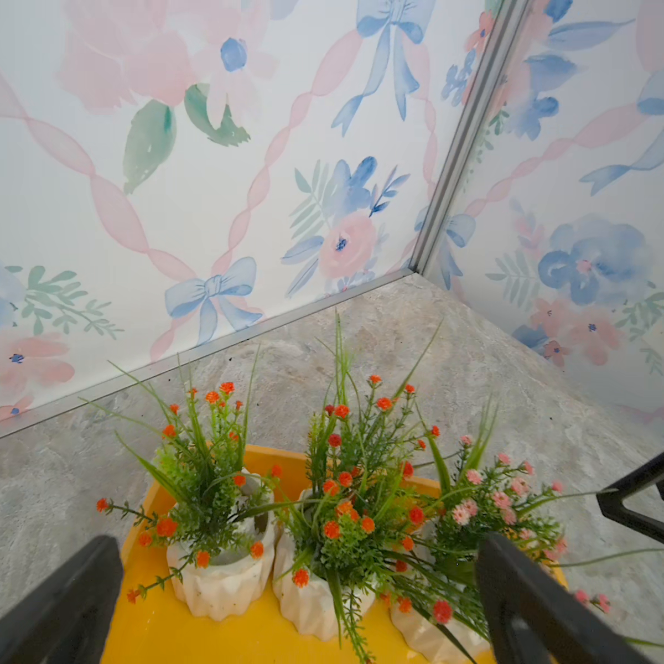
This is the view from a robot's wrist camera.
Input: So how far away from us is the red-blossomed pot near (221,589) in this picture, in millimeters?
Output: Roughly 270mm
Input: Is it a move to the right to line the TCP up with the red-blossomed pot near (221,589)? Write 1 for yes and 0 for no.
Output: 0
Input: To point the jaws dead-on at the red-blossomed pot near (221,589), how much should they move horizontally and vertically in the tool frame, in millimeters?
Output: 58mm to the left, 186mm down
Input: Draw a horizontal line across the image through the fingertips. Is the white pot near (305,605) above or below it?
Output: Below
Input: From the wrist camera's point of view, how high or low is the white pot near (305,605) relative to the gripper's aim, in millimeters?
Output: 205mm down
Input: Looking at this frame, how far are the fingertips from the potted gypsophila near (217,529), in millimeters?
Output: Roughly 172mm
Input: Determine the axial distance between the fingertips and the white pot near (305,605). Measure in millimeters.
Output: Roughly 102mm
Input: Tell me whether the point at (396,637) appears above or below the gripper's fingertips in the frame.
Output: Below
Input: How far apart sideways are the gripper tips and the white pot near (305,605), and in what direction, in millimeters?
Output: 4mm to the right
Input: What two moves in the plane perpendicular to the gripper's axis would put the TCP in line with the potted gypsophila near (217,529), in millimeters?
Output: 55mm to the left, 127mm down
